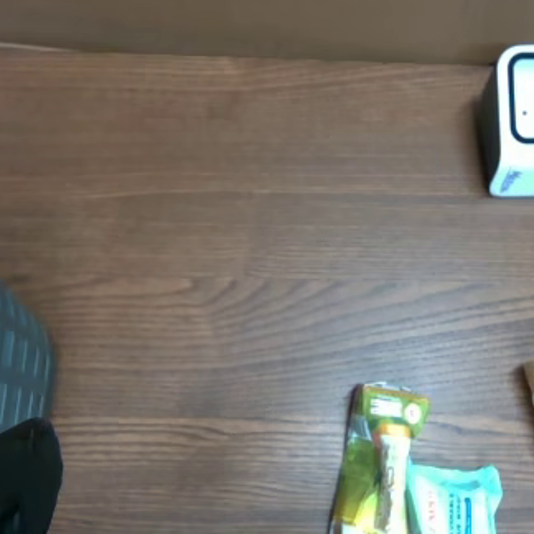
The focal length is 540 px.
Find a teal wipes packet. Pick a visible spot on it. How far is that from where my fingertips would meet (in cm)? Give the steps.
Where the fingertips would meet: at (328, 450), depth ≈ 9.5 cm
Teal wipes packet: at (452, 496), depth ≈ 40.7 cm
Forward = object depth - fingertip depth = 40.7 - 9.5 = 31.2 cm
Right of the fingertips ≈ 9.2 cm
Down from the fingertips ≈ 14.7 cm
Total distance = √(forward² + right² + down²) = √(31.2² + 9.2² + 14.7²) = 35.7 cm
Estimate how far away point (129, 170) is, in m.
0.523
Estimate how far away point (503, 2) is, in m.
0.521
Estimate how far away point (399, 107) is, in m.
0.567
